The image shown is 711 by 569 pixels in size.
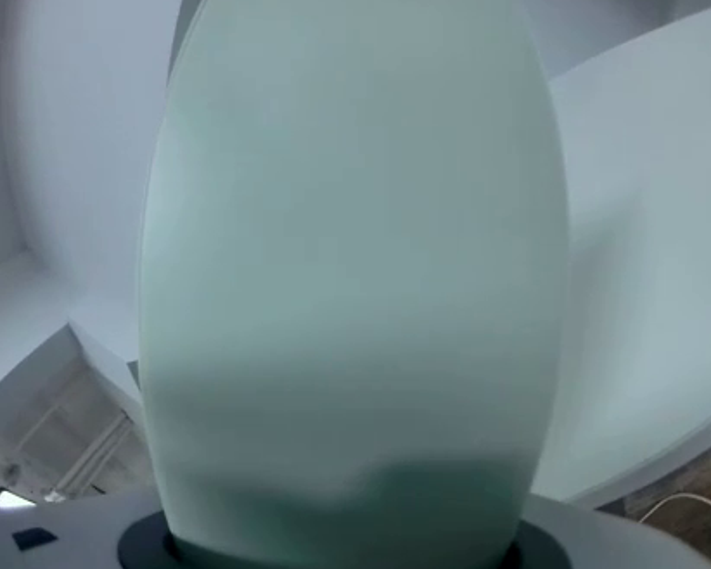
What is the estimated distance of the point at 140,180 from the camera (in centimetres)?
57.6

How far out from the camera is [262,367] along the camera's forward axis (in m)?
0.043

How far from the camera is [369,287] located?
1.79 inches

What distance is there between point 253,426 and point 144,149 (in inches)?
32.03

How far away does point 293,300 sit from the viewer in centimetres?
4.4

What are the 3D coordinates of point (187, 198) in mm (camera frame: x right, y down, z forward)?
(-33, -19, 47)

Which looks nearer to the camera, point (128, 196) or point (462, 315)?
point (462, 315)

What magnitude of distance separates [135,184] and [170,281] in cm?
80.2

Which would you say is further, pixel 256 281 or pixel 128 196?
pixel 128 196

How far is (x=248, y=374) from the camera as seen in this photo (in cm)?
4.3

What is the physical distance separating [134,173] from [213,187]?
79.8 centimetres

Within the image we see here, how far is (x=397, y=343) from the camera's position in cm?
4.4

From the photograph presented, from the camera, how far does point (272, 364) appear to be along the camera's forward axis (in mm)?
43

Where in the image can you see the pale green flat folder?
[348,251]

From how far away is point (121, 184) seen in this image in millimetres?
570

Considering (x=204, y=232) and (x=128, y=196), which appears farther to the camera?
(x=128, y=196)

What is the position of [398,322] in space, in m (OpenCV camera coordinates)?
(0.008, 0.007, 0.045)

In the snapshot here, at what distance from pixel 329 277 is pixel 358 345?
0.013 metres
